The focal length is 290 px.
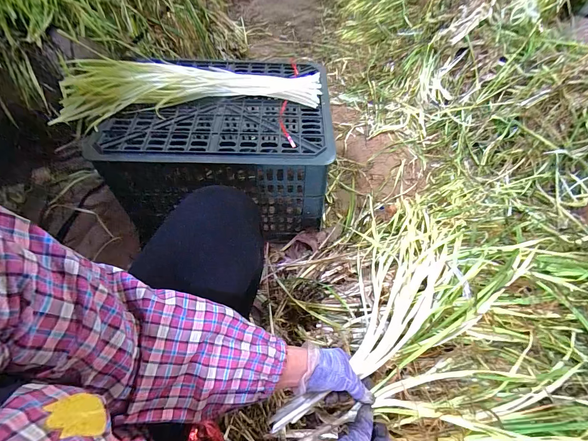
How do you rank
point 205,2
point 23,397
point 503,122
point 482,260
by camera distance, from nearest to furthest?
point 23,397
point 482,260
point 503,122
point 205,2

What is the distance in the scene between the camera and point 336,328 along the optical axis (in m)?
0.567

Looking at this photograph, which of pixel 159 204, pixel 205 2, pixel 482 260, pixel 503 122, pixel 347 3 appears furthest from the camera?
pixel 347 3

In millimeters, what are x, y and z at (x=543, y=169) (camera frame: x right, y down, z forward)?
(769, -156, 878)

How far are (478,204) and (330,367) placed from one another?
0.749 meters

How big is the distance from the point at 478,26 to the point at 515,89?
25.4cm

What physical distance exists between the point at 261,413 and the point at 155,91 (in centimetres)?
69.0

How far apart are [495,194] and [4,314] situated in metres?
1.098

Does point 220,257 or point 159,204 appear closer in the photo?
point 159,204

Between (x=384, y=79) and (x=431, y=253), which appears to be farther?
(x=384, y=79)

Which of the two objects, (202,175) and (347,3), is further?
(347,3)

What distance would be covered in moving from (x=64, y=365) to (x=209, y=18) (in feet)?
4.243

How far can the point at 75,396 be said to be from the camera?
227 millimetres

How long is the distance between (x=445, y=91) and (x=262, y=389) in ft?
3.817

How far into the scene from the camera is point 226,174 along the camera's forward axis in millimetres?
602

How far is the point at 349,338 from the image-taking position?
1.788 feet

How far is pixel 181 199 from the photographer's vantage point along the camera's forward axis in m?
0.676

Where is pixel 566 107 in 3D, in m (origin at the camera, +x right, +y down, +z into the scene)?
(0.814, -0.335, 0.852)

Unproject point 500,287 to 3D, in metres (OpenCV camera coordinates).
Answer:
(0.403, 0.130, 0.551)

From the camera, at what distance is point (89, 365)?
0.244 meters

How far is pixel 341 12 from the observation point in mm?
1678

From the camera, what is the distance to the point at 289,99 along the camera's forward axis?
0.669 meters

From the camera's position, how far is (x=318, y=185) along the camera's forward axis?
0.628m
